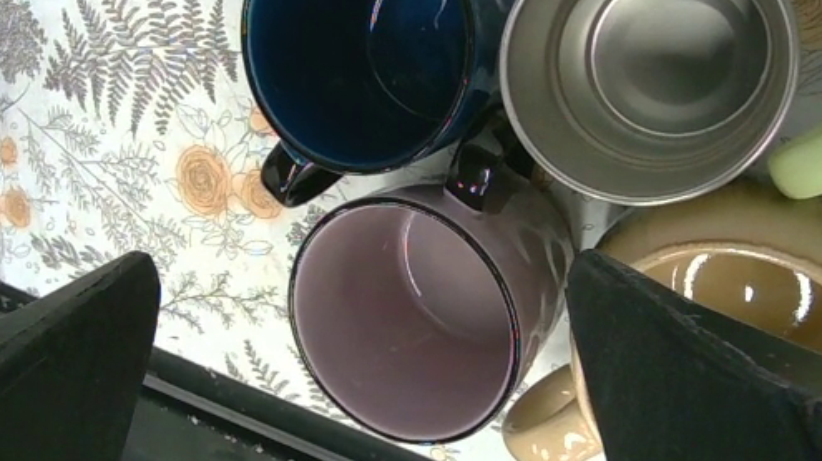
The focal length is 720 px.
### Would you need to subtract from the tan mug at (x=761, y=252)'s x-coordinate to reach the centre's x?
yes

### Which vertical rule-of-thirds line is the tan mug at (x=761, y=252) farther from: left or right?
left

